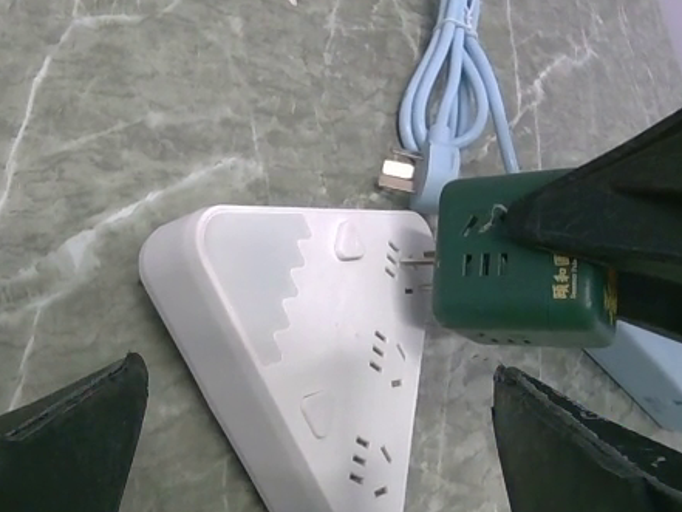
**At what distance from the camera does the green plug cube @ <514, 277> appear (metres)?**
Around 0.20m.

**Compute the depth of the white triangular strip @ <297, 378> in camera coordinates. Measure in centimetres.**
Around 19cm.

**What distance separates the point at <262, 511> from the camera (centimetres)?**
Around 21cm.

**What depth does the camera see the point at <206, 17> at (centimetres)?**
Around 28cm.

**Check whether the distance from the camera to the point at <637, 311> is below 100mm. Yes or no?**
No.

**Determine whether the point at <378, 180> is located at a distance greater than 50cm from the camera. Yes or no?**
No.

